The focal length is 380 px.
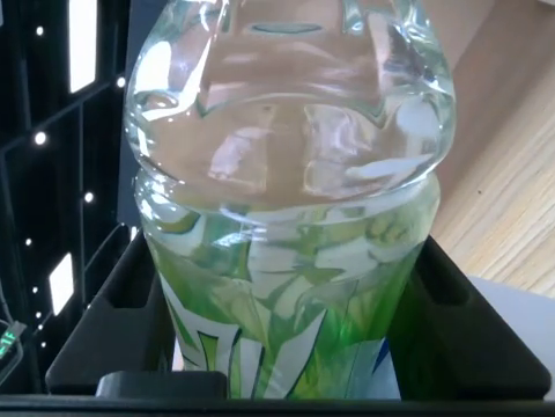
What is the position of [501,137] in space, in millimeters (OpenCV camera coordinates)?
(152, -49, 270)

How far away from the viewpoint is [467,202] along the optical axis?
0.942ft

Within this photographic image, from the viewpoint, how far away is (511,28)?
11.96 inches

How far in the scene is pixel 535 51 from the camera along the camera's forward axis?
0.866 feet

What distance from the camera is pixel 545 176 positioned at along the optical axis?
0.218m

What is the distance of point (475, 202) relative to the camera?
0.277 metres

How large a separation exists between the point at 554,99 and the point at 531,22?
8.7cm

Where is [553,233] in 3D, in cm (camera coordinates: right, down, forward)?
(13.8, 1.2, 20.0)

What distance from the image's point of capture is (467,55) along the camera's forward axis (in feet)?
1.176

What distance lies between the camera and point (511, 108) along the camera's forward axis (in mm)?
269

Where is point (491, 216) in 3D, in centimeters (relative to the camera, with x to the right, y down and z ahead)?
(13.7, 0.5, 25.3)

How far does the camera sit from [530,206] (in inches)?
8.77

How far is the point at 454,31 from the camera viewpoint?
1.152ft

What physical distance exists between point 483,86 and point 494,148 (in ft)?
0.235
